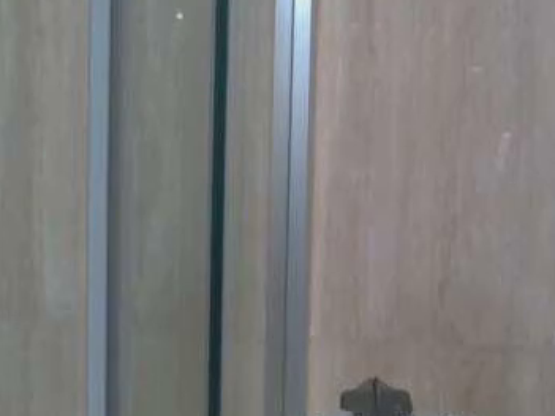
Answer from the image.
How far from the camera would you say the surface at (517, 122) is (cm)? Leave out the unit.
66.4

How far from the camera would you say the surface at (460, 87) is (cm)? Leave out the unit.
67.9

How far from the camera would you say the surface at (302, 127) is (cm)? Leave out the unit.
68.5

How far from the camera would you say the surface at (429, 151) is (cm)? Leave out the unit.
68.3

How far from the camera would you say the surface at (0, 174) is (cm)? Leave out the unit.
75.3

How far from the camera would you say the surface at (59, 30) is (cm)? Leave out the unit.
74.8

